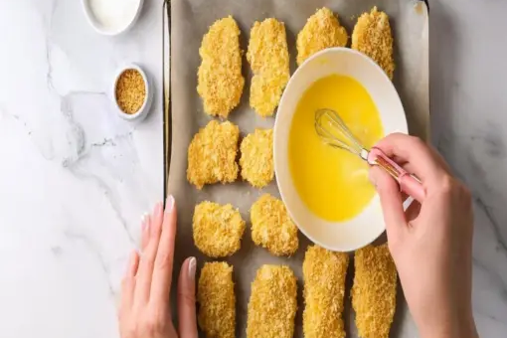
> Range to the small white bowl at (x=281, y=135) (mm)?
Maybe 927 mm.
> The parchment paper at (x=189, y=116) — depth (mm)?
The parchment paper at (x=189, y=116) sits about 944 mm away.
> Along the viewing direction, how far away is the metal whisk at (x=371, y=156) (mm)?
It's 882 mm away.
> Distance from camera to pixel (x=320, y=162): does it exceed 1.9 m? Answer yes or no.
No.
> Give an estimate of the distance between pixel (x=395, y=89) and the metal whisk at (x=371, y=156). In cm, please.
~7.6 cm
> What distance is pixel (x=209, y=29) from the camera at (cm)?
94.2 cm, roughly.
